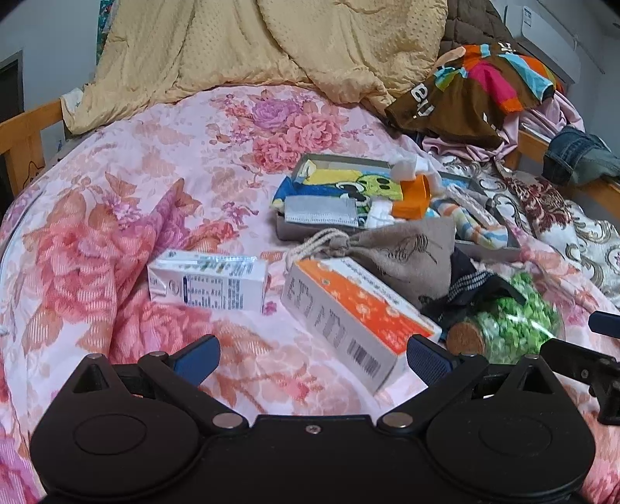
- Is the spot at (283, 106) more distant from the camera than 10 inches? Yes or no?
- yes
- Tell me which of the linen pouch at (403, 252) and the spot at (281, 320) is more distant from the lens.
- the linen pouch at (403, 252)
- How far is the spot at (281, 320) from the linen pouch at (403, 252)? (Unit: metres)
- 0.136 metres
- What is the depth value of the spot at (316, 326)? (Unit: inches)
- 9.3 inches
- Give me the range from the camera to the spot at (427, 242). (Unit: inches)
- 10.4 inches
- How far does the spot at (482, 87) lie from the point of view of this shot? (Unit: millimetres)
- 520 millimetres
